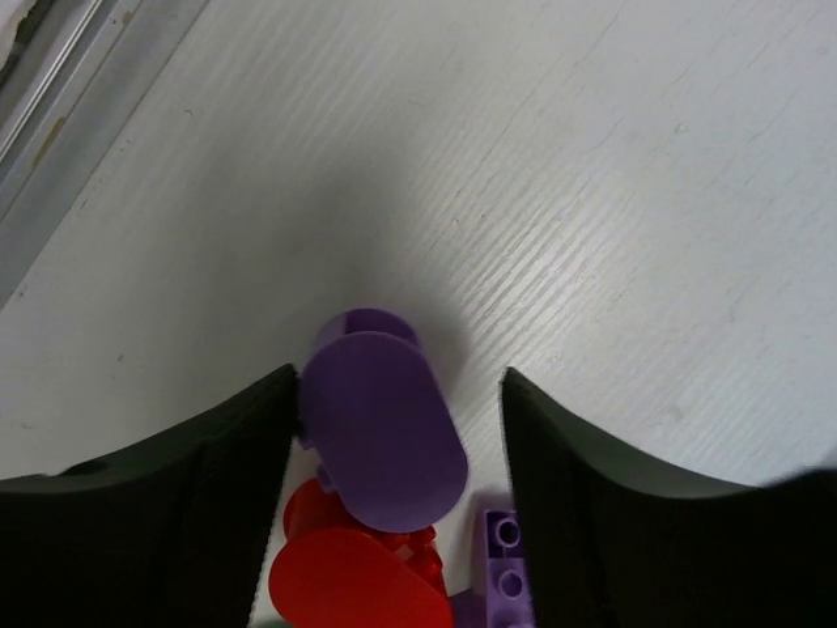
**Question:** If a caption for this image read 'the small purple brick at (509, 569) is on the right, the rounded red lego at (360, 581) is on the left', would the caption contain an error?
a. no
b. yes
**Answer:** a.

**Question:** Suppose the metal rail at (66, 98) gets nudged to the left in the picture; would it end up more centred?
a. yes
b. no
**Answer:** b.

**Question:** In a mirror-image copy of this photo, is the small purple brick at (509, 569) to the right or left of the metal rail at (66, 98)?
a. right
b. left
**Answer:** b.

